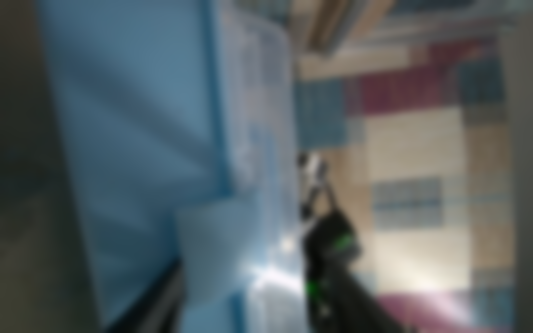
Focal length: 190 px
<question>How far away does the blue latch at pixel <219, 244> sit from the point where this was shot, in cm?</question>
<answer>9.1 cm</answer>
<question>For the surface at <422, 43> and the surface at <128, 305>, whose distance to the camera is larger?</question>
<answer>the surface at <422, 43></answer>
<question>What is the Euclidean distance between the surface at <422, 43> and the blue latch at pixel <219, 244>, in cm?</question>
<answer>83.5 cm</answer>
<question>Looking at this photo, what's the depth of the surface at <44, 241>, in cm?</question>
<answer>12.3 cm</answer>
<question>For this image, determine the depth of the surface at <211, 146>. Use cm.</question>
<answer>10.0 cm</answer>
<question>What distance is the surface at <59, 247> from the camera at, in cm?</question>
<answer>13.2 cm</answer>
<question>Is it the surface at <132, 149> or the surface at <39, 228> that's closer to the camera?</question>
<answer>the surface at <132, 149></answer>
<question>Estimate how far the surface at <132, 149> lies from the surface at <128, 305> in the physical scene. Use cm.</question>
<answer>7.1 cm</answer>
